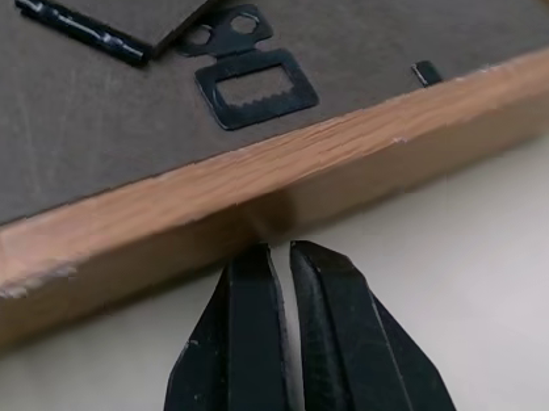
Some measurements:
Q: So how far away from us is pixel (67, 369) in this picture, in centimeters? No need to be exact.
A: The estimated depth of pixel (67, 369) from the camera is 9 cm.
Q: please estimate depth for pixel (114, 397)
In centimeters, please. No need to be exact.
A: Along the camera's viewing axis, pixel (114, 397) is 9 cm out.
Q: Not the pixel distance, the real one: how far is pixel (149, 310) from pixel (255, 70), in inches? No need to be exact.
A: Pixel (149, 310) and pixel (255, 70) are 2 in apart.
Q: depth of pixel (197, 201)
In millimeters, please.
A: The estimated depth of pixel (197, 201) from the camera is 83 mm.
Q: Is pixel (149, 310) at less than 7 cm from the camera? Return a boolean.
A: false
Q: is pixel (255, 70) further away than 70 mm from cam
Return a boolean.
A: true
